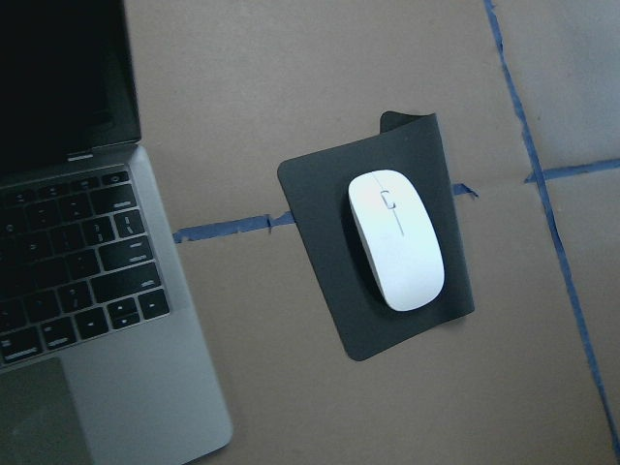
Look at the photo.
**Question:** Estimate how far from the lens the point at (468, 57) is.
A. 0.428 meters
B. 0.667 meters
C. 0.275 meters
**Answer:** A

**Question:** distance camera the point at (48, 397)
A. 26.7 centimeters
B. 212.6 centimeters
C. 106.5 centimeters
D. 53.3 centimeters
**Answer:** A

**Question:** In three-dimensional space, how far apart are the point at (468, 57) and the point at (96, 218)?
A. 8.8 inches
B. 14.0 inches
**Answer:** B

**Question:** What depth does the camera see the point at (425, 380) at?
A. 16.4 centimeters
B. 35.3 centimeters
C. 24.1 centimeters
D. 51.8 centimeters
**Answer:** B

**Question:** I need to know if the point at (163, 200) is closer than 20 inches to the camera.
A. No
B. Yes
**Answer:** B

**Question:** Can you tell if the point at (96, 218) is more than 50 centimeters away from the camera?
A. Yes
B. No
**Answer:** B

